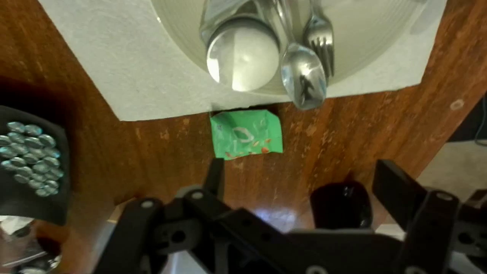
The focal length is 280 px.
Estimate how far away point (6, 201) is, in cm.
41.0
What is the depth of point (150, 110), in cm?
33.2
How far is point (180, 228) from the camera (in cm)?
11.3
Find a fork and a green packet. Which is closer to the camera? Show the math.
Fork: at (320, 37), depth ≈ 23.5 cm
Green packet: at (247, 133), depth ≈ 32.6 cm
Depths: 23.5 < 32.6
Closer: fork
